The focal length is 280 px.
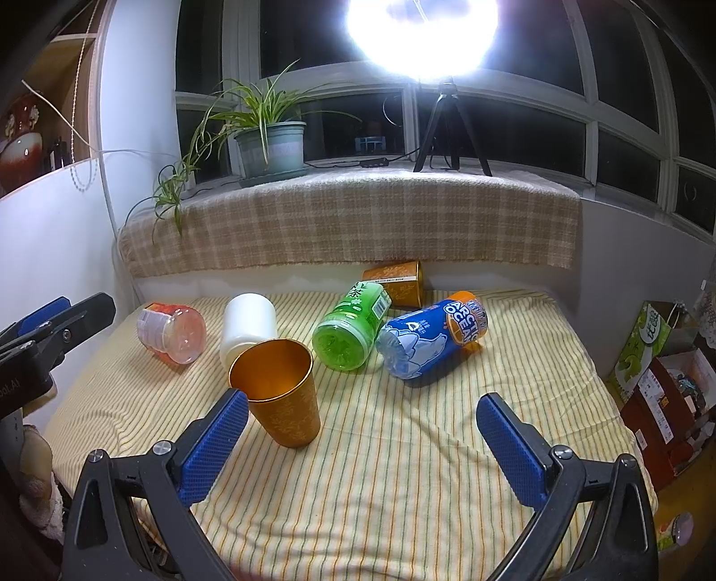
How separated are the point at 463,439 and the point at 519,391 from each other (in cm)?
9.2

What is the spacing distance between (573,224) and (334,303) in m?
0.434

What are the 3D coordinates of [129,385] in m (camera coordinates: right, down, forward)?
(-0.346, 0.115, 0.295)

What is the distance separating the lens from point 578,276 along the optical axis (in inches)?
15.63

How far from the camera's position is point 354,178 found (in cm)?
37.1

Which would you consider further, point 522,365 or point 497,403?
point 522,365

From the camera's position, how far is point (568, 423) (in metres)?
0.208

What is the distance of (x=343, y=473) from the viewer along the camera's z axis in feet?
0.684

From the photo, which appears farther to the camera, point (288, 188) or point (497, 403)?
point (288, 188)

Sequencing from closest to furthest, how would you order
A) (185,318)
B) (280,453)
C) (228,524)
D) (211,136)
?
1. (228,524)
2. (280,453)
3. (185,318)
4. (211,136)

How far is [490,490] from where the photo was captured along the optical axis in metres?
0.175

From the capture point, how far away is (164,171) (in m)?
0.563

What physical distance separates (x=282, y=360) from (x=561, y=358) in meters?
0.345

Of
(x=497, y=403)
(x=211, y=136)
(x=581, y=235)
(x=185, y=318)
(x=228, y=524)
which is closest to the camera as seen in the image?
(x=497, y=403)

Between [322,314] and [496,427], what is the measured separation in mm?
357

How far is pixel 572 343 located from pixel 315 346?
0.356m

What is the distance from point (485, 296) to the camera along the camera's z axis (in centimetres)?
41.8

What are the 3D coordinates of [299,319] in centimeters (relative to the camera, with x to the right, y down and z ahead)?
(-9.2, 1.6, 41.8)

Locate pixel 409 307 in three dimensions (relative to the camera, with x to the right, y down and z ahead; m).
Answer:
(0.075, -0.004, 0.407)

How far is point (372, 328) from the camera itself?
31.7 centimetres

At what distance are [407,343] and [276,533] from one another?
8.40 inches

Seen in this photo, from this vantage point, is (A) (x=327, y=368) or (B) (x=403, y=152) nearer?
(A) (x=327, y=368)

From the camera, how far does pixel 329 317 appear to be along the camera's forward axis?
302 millimetres
